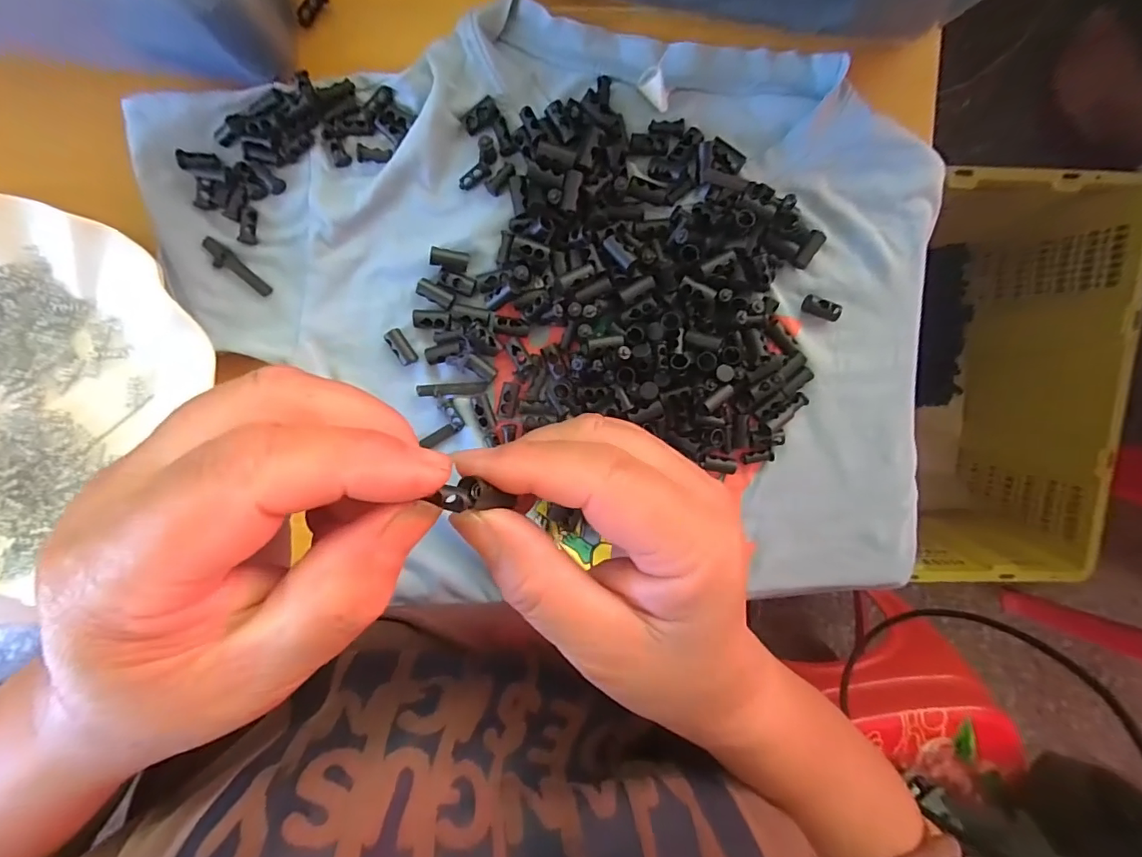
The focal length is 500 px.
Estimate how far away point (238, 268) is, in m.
0.24
